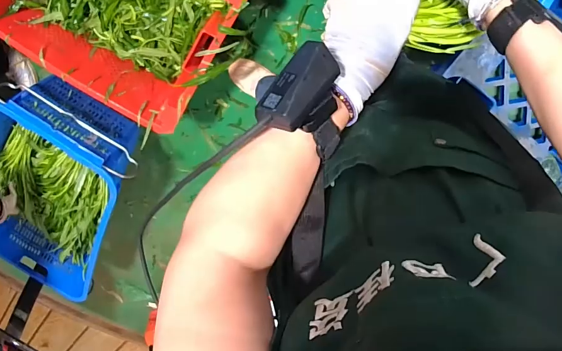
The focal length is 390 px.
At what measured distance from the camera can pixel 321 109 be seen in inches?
10.90

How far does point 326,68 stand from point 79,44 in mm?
910

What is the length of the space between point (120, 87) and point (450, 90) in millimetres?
766

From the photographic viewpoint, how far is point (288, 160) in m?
0.28

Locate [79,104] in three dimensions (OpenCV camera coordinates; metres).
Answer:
(-0.586, -0.189, 0.992)

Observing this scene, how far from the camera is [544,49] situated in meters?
0.24

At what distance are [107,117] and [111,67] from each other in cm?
17.1

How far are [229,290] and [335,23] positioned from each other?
244 mm

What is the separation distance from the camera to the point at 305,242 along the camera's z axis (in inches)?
12.31

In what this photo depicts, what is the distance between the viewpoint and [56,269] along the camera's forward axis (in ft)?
3.94

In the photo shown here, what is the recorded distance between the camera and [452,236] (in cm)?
18.2

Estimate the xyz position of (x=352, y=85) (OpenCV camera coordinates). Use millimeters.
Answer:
(60, -77, 321)

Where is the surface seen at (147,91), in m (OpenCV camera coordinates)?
(-0.345, -0.204, 0.927)

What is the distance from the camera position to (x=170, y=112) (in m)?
0.85

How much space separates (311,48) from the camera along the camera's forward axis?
0.27 metres

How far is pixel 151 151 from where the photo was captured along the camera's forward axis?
127.3 centimetres
